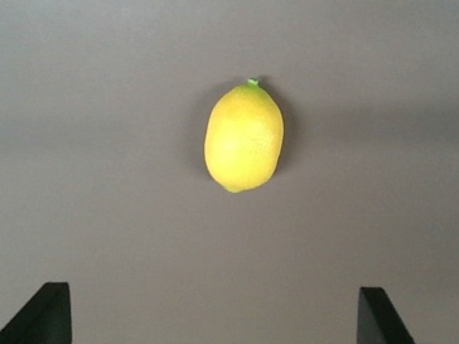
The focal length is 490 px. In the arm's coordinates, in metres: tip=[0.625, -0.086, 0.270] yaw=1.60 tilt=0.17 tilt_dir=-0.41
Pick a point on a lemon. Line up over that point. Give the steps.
Lemon: pixel (246, 124)
Spot straight below the gripper: (253, 137)
Offset right in the image ≈ -0.005 m
Offset up in the image ≈ 0.010 m
Image right, in the arm's axes = (cos(yaw), sin(yaw)) = (cos(1.60), sin(1.60)) = (-0.029, 1.000)
Image up, in the arm's axes = (-sin(yaw), cos(yaw)) = (-1.000, -0.029)
Move = offset right · image right + offset up · image up = -0.005 · (-0.029, 1.000) + 0.010 · (-1.000, -0.029) = (-0.010, -0.005) m
Target = tip + move = (0.625, -0.086) + (-0.010, -0.005) = (0.615, -0.091) m
Length of the move = √((-0.010)² + (-0.005)²) = 0.011 m
Lined up to begin with (within 0.02 m)? 0.011 < 0.02, so yes
